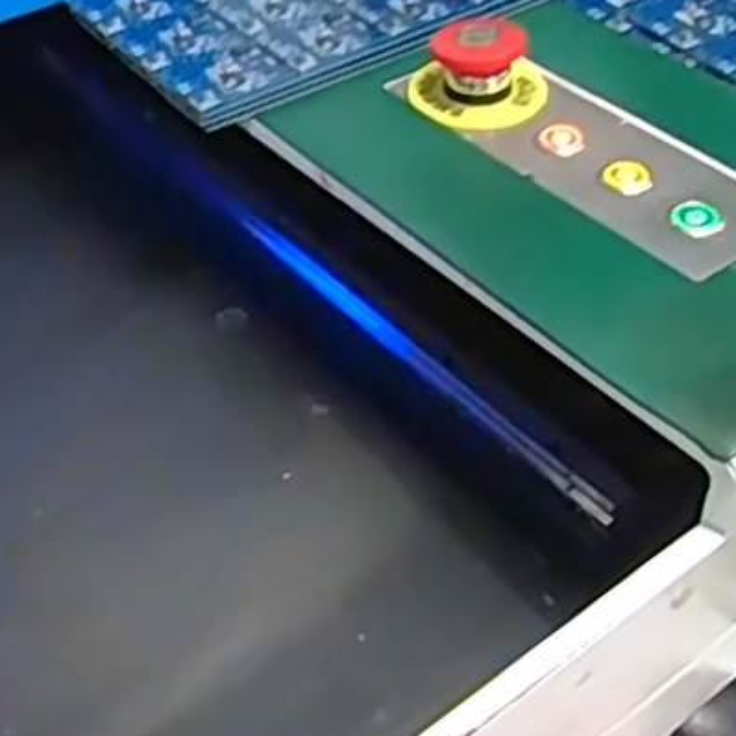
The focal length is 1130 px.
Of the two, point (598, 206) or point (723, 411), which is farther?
point (598, 206)

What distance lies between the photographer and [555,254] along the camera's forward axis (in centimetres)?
40.1

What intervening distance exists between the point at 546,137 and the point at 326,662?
224 mm

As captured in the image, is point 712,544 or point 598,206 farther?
point 598,206

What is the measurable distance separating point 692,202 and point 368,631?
199 mm

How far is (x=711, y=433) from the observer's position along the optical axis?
342mm

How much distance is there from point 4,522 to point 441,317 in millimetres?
199

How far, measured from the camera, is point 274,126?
0.472 m

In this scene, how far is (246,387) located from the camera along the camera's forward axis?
1.666 feet

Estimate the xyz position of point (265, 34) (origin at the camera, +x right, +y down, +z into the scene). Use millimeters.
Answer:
(-46, -150, 514)

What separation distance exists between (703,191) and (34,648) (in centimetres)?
29.8

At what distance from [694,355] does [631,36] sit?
8.91 inches

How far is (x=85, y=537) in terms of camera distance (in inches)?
17.72

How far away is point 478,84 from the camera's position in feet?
1.565

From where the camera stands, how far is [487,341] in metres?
0.441

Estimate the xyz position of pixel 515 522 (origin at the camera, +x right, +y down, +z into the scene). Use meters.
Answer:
(0.056, 0.060, 0.434)

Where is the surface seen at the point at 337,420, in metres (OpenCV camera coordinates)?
(-0.013, 0.023, 0.484)

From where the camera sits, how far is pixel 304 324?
513 mm

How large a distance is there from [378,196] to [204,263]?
0.153m

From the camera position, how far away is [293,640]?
0.413 m
